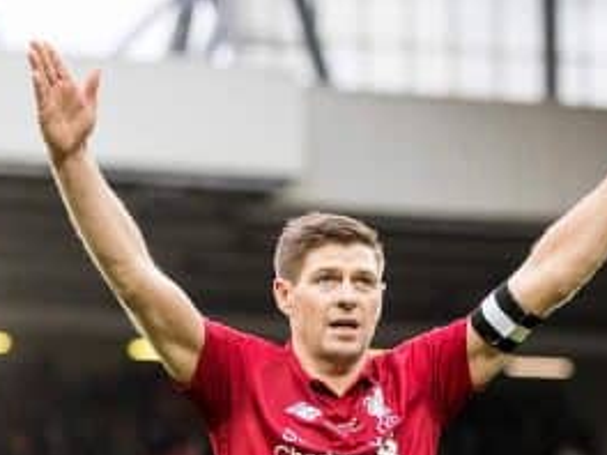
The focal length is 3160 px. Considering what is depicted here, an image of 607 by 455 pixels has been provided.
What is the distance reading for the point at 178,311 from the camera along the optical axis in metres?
7.28

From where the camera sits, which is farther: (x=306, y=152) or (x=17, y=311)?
(x=17, y=311)

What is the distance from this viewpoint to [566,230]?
7510mm

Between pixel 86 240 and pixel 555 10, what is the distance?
1439 inches

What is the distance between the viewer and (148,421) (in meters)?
46.6

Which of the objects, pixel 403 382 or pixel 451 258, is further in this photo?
pixel 451 258

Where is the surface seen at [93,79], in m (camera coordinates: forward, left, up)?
(7.32, 0.48, 0.34)

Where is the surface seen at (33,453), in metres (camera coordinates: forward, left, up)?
(44.95, 3.82, -3.21)

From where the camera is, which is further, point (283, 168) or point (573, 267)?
point (283, 168)

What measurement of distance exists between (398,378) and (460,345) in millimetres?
174

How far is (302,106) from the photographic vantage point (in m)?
35.6

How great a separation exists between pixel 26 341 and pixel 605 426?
1016cm

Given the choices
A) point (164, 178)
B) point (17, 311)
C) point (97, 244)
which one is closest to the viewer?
point (97, 244)

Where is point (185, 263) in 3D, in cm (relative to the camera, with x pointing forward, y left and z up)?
(4035, 150, -45)

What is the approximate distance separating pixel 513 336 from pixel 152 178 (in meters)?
27.0

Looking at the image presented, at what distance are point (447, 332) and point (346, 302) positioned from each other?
1.49 ft

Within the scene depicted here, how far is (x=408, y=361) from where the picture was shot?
24.7 ft

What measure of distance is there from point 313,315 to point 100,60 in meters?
26.7

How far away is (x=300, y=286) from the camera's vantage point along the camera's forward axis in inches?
287

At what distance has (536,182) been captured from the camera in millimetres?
37254

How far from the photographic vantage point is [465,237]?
126 feet

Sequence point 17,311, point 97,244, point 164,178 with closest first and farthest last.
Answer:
1. point 97,244
2. point 164,178
3. point 17,311

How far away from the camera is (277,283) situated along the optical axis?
7.31 metres
